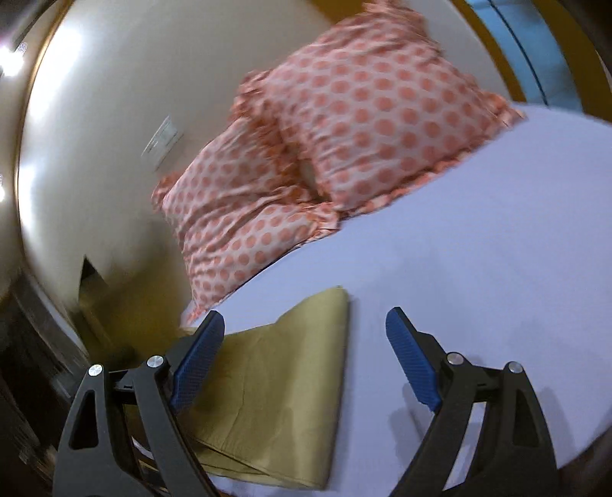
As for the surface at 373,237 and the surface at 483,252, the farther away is the surface at 373,237.
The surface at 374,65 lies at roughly 30.5 centimeters from the camera.
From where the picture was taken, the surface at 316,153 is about 42.3 centimeters away.
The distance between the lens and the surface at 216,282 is 54.2 centimeters.
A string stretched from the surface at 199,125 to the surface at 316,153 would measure 37.9 centimeters.
